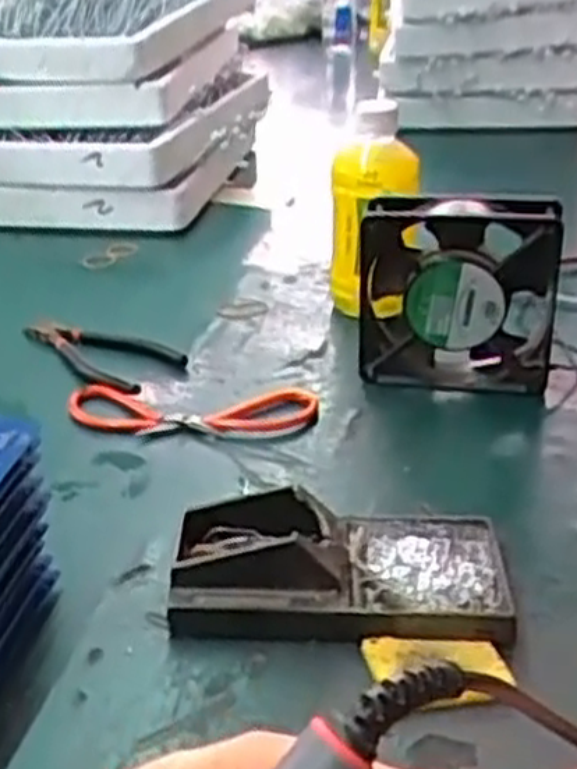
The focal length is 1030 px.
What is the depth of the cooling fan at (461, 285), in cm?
67.5
